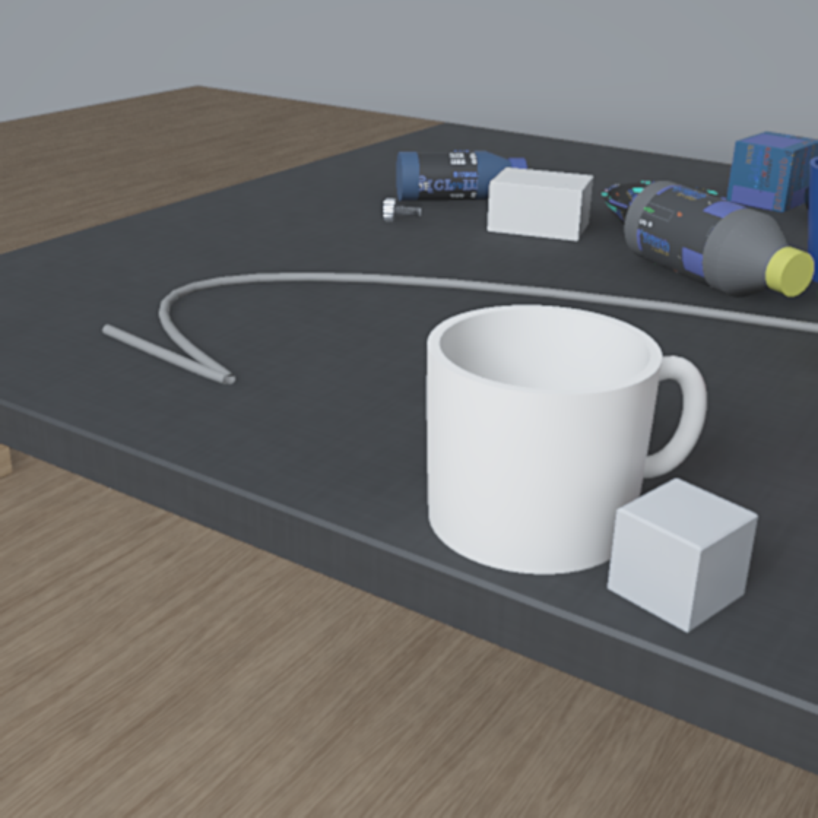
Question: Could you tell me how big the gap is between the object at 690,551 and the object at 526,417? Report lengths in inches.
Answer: about 0.5 inches

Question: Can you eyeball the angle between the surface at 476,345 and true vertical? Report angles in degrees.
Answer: about 1°

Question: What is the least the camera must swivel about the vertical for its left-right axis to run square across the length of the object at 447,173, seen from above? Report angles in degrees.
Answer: about 82°

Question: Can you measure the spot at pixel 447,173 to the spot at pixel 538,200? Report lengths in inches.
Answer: about 4.5 inches

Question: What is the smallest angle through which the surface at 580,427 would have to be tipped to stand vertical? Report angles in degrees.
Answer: about 1°

